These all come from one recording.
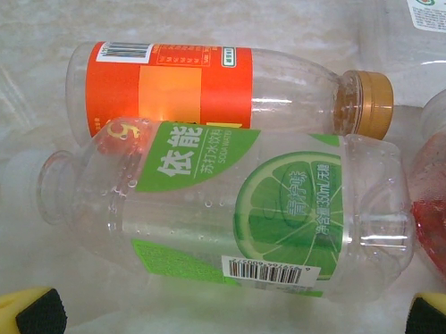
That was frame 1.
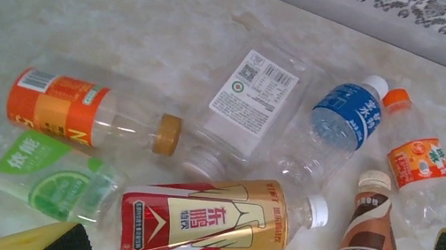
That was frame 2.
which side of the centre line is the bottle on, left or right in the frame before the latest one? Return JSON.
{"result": "right"}
